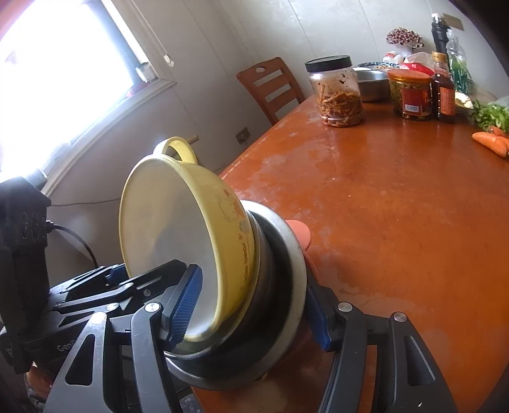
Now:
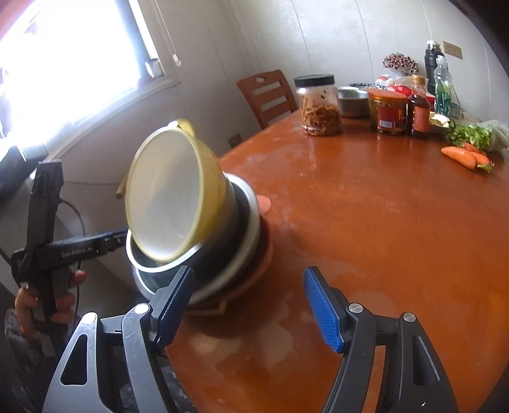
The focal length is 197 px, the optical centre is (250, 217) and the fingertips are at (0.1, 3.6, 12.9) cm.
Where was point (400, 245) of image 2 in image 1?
[455, 266]
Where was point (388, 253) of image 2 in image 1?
[445, 278]
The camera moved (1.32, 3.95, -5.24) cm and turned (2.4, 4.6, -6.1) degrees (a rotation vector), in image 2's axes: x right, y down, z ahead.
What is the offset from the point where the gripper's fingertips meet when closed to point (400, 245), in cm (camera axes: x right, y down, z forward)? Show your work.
Match in image 1: (455, 266)
Lens distortion: too large to triangulate
Depth by eye ≈ 16.6 cm
Right of the camera ≈ 16.2 cm
Down from the camera ≈ 3.0 cm
Offset = (right, down, depth) - fingertips = (16.2, 3.0, 16.6) - (0.1, 3.6, 12.9) = (16.1, -0.6, 3.7) cm
Between the fingers? no
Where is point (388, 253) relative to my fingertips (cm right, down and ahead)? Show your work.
Match in image 1: (445, 278)
Lens distortion: too large to triangulate
Depth by eye ≈ 16.5 cm
Right of the camera ≈ 14.3 cm
Down from the camera ≈ 3.8 cm
Offset = (right, down, depth) - fingertips = (14.3, 3.8, 16.5) - (0.1, 3.6, 12.9) = (14.2, 0.2, 3.6) cm
Between the fingers? no
